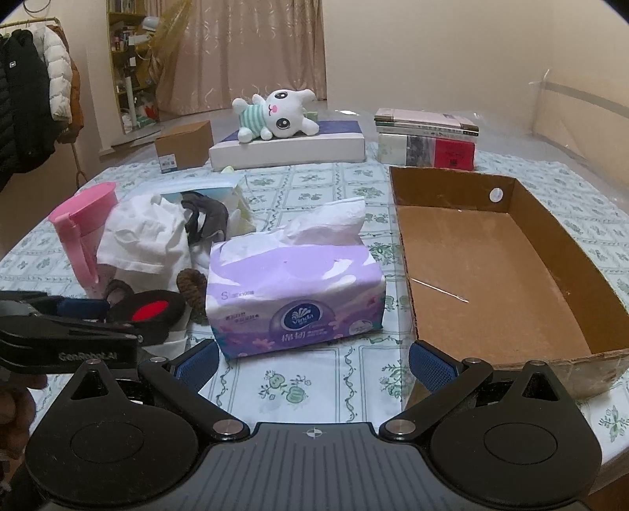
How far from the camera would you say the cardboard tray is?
The cardboard tray lies at roughly 29.3 centimeters from the camera.
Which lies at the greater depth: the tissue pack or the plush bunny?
In this photo, of the tissue pack and the plush bunny, the more distant one is the plush bunny.
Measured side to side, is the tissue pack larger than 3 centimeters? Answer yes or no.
yes
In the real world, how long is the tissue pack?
The length of the tissue pack is about 13.1 centimeters.
